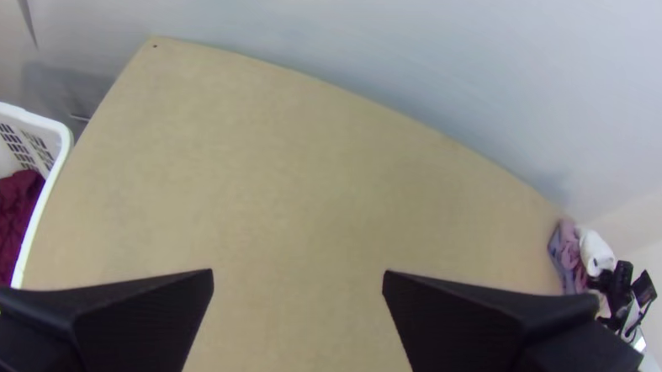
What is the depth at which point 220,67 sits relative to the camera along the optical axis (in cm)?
42.1

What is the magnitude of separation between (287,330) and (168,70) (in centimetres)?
42.3

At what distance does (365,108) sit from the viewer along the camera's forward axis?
1.608ft

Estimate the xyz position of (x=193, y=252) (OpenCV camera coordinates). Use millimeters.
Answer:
(-161, 77, 306)

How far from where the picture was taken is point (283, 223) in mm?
360

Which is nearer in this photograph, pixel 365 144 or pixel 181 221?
pixel 181 221

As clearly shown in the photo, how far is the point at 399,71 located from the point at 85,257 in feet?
1.796

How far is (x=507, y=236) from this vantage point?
0.511 m

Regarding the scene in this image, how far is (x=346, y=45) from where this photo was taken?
436 mm

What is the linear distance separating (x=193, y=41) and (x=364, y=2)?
297 mm

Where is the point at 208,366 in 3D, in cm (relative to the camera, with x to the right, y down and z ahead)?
(-13.4, 20.4, 26.0)

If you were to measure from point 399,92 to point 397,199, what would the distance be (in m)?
0.206

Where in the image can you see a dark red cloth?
(10, 223)

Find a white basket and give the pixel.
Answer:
[39,202]

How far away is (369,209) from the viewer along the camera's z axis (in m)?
0.413

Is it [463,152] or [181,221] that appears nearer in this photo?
[181,221]

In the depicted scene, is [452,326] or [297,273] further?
[297,273]

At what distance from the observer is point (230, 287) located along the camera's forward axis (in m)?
0.307

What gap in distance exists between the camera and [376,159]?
0.452 m
